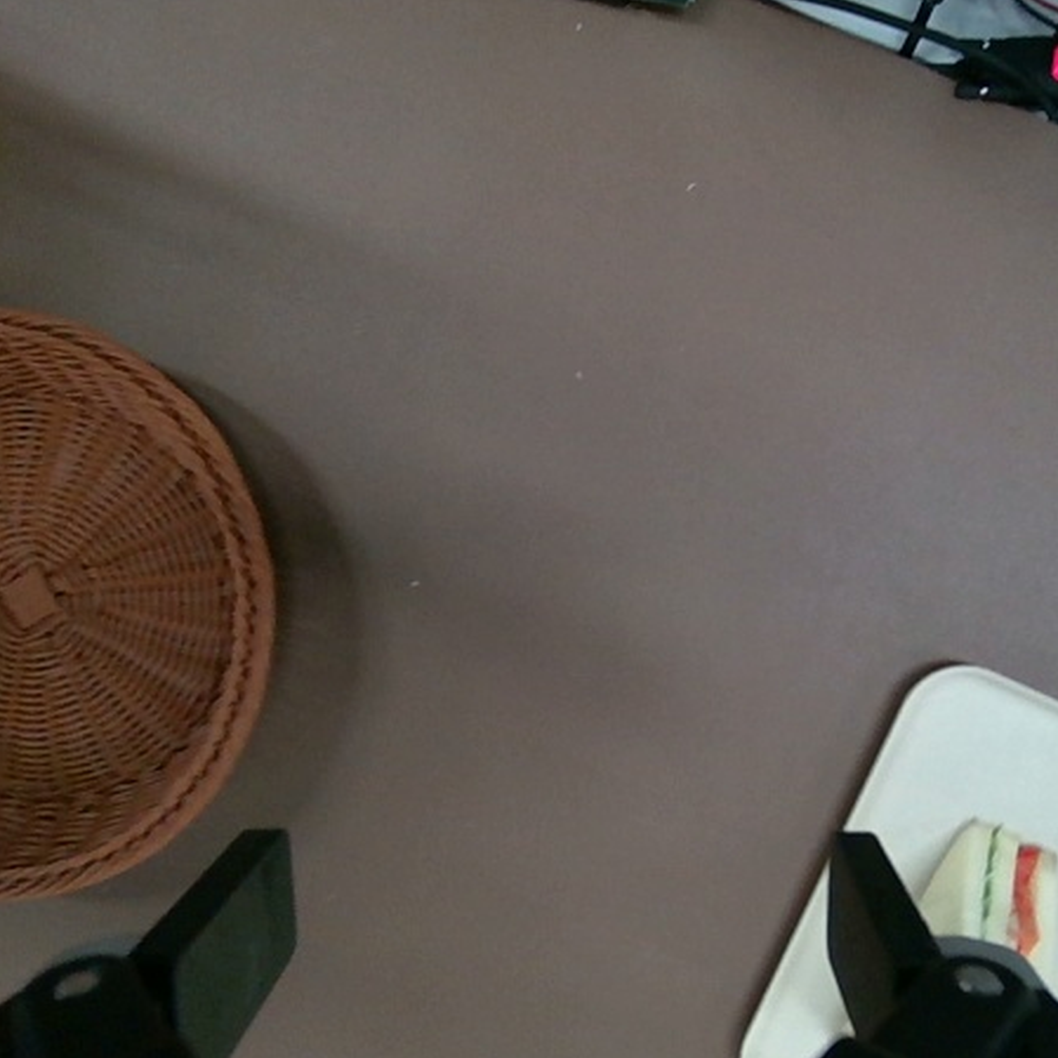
the basket at pixel (43, 602) / the sandwich at pixel (1004, 882) distance = 20.8 inches
the sandwich at pixel (1004, 882) width estimate = 2.4 inches
